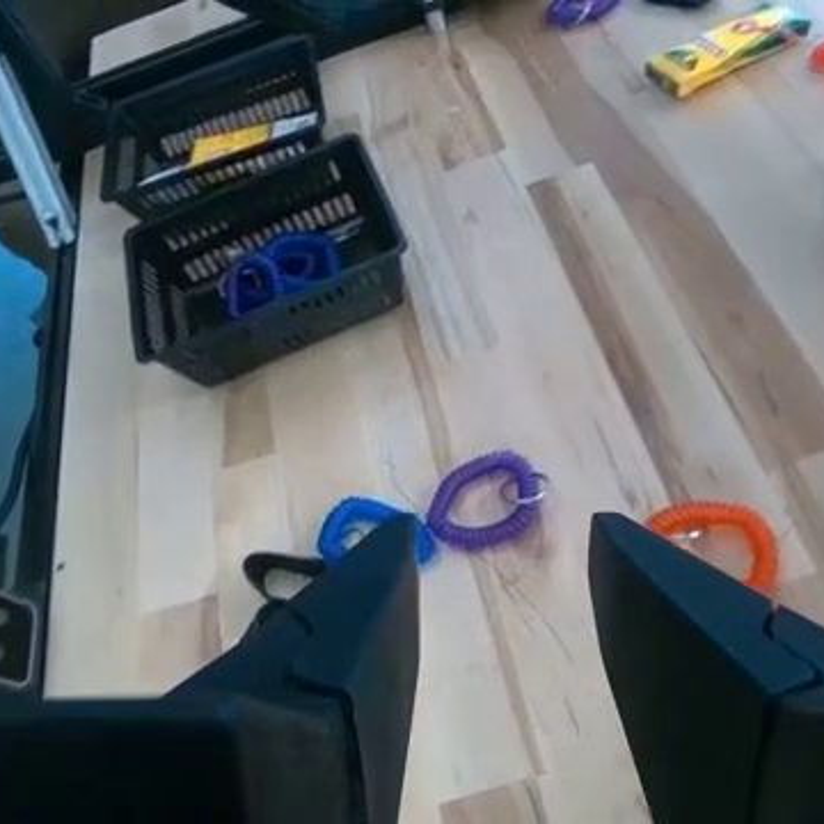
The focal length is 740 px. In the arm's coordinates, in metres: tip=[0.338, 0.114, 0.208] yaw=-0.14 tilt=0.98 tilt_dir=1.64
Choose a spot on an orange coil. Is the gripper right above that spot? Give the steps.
Orange coil: at (690, 516)
Spot straight below the gripper: (647, 766)
Gap right in the image ~ 0.032 m
Gap up in the image ~ 0.099 m
Image right, in the arm's axes = (cos(yaw), sin(yaw)) = (cos(-0.14), sin(-0.14)) = (0.990, -0.140)
Image up, in the arm's axes = (-sin(yaw), cos(yaw)) = (0.140, 0.990)
Move = gap right * image right + gap up * image up = 0.032 * (0.990, -0.140) + 0.099 * (0.140, 0.990) = (0.046, 0.094) m
New position = tip + move = (0.338, 0.114) + (0.046, 0.094) = (0.384, 0.208) m
Distance to move = sqrt(0.046**2 + 0.094**2) = 0.105 m
Lined up (within 0.02 m)? 0.105 >= 0.02, so no
